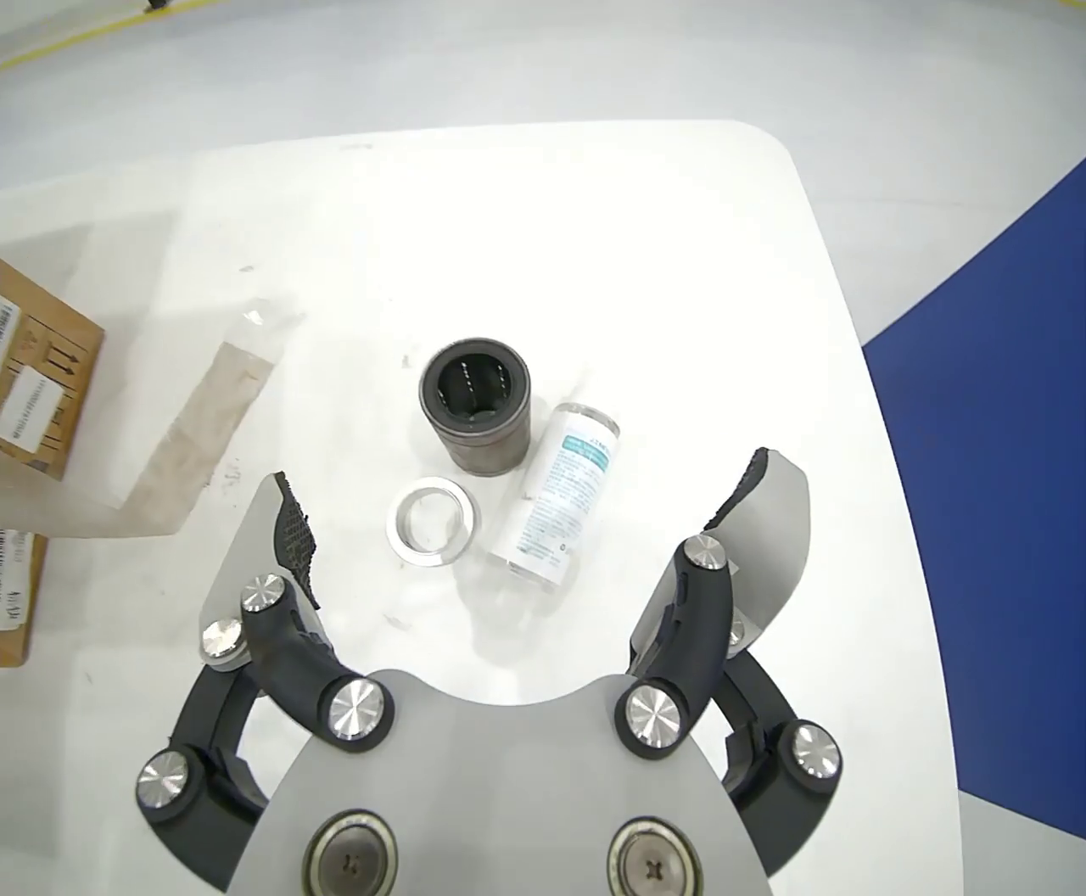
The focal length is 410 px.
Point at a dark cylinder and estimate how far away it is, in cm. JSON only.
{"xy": [477, 383], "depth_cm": 21.3}
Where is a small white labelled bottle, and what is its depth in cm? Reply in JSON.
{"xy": [537, 540], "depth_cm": 19.0}
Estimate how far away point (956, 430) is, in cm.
41.0
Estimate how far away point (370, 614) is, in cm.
22.0
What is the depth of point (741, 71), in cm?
137.2
